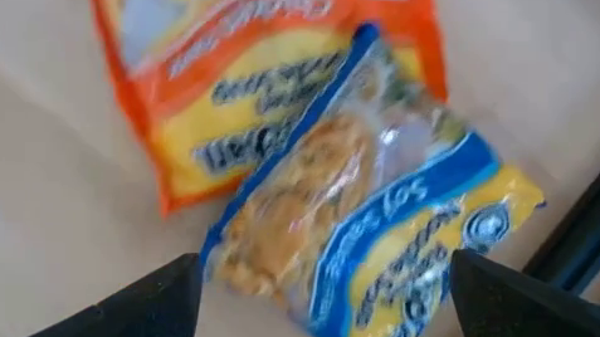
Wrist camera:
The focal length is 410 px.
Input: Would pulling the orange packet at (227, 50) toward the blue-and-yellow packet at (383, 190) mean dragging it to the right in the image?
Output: Yes.
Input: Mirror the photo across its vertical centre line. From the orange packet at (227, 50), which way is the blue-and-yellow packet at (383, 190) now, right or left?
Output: Left.
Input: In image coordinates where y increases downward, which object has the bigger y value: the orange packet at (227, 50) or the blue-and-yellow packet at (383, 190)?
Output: The blue-and-yellow packet.
